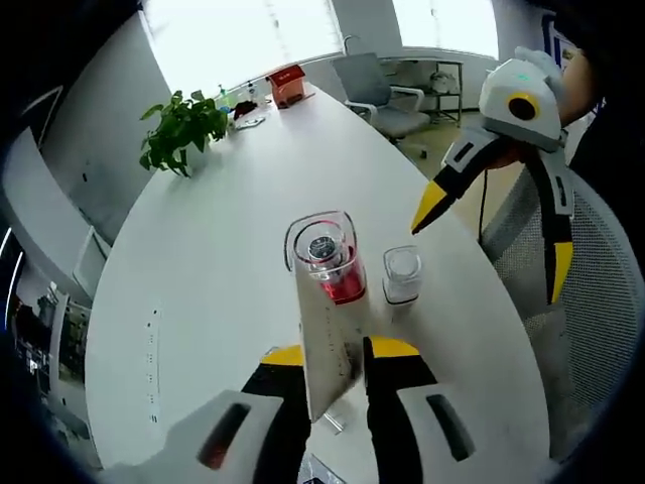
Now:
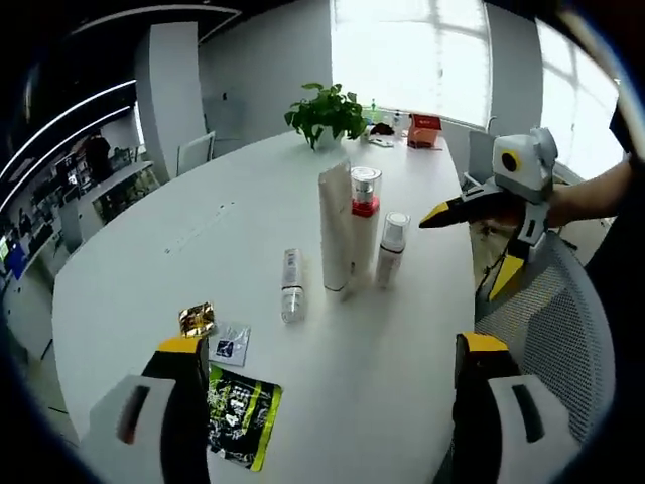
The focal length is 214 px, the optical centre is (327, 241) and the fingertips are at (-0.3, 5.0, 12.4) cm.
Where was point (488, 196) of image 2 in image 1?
[483, 150]
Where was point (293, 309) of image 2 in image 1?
[337, 425]
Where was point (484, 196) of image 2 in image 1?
[479, 153]
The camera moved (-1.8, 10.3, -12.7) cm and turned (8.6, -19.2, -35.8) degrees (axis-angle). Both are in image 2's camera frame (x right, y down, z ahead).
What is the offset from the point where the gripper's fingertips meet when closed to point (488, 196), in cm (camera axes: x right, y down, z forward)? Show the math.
In image 1: (483, 150)
Lens distortion: too large to triangulate
Depth ≈ 20.6 cm
Right of the camera ≈ 20.1 cm
Down from the camera ≈ -5.7 cm
From the fingertips = (right, down, depth) - fingertips = (20.1, -5.7, 20.6) - (-0.3, 5.0, 12.4) = (20.4, -10.7, 8.2) cm
Between the fingers? no
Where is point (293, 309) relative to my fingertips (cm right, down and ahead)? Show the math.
In image 1: (337, 425)
Lens distortion: too large to triangulate
Depth ≈ 26.1 cm
Right of the camera ≈ -4.3 cm
Down from the camera ≈ 8.6 cm
From the fingertips = (right, down, depth) - fingertips = (-4.3, 8.6, 26.1) - (-0.3, 5.0, 12.4) = (-4.0, 3.6, 13.7) cm
Between the fingers? no
